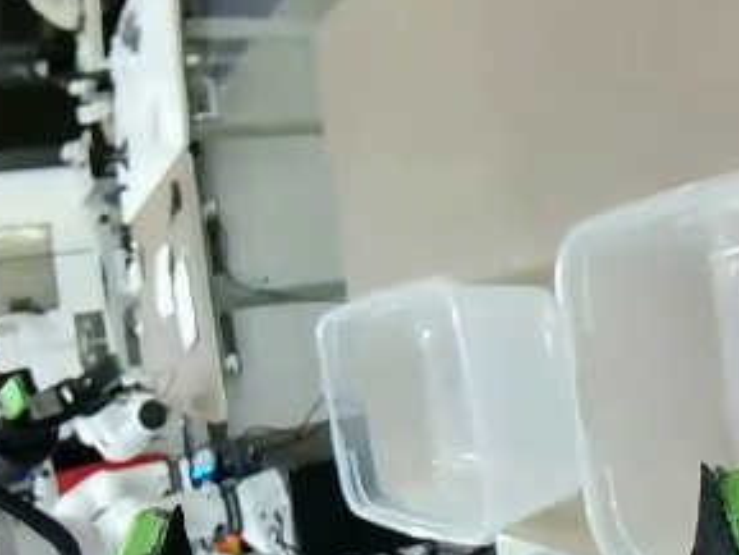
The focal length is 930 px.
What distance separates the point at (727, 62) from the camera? 20.1in
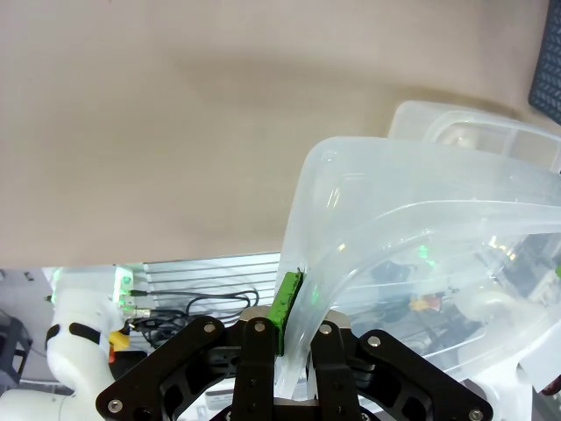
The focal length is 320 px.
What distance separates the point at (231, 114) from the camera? 12.8in
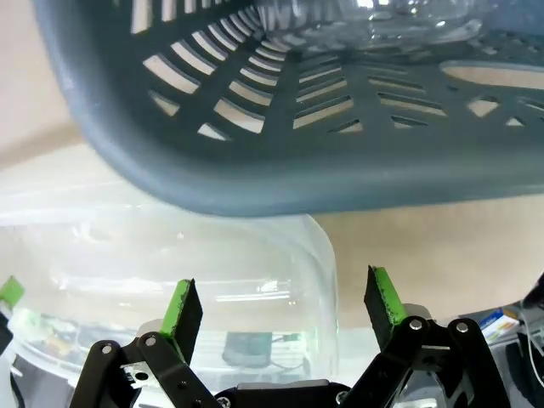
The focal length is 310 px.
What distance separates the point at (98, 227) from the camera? 8.7in
